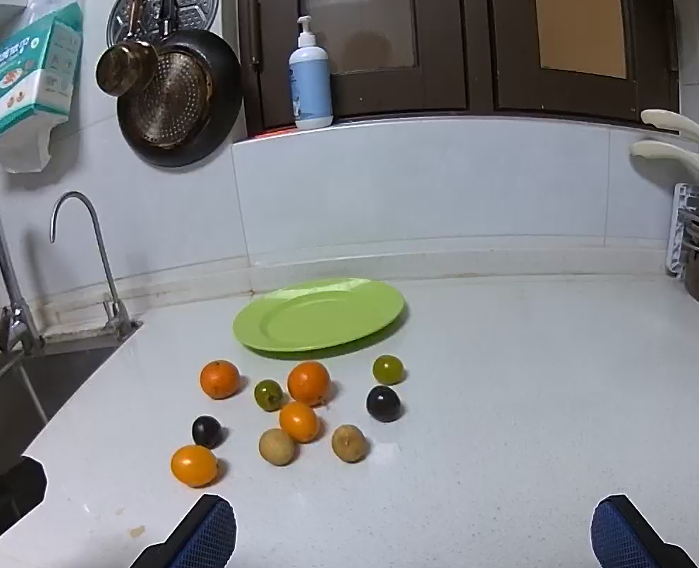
the surface at (x=216, y=144) camera distance - 641mm
depth reading for the surface at (x=185, y=58) - 564mm
nearer of the surface at (x=652, y=306) and the surface at (x=367, y=257) - the surface at (x=652, y=306)
the surface at (x=603, y=172) distance from lens - 595mm
est. distance the surface at (x=652, y=306) to the surface at (x=367, y=257) - 432mm
the surface at (x=348, y=313) observed depth - 573mm
depth at the surface at (x=388, y=539) - 235mm
